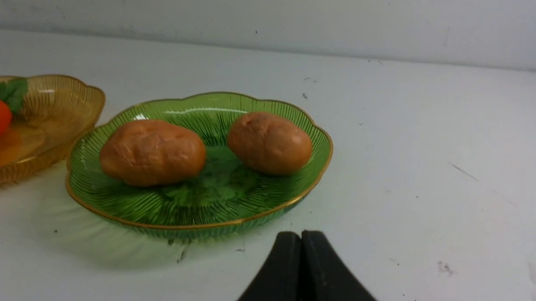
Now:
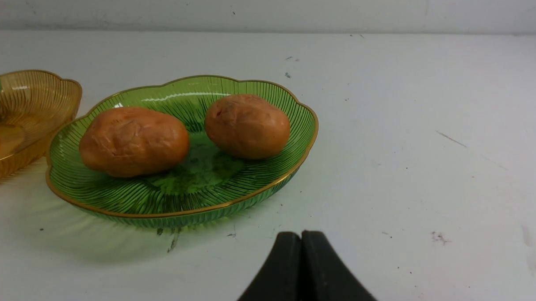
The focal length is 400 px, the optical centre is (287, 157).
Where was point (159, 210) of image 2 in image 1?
[172, 221]
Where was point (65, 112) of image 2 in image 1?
[86, 117]
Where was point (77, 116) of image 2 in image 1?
[98, 122]
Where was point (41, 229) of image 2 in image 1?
[56, 231]
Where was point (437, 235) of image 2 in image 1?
[444, 265]
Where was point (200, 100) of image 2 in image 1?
[218, 115]
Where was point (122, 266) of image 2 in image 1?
[132, 274]
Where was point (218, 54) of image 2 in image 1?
[238, 70]
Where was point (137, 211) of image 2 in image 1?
[150, 220]
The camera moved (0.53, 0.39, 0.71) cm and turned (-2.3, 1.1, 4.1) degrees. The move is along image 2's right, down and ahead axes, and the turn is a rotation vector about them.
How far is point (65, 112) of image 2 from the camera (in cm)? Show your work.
Match in image 1: (86, 117)
Lens distortion: small
Corrected for the turn = (86, 117) rotated by (2.3, -1.1, -4.1) degrees = (72, 115)
Shift in x = 72 − 65 = 7 px, too small to triangulate
Estimated depth ≈ 46.1 cm
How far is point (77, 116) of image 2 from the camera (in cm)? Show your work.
Match in image 1: (98, 122)
Lens distortion: small
Corrected for the turn = (98, 122) rotated by (2.3, -1.1, -4.1) degrees = (85, 119)
Shift in x = 85 − 77 = 8 px, too small to triangulate
Estimated depth ≈ 50.0 cm
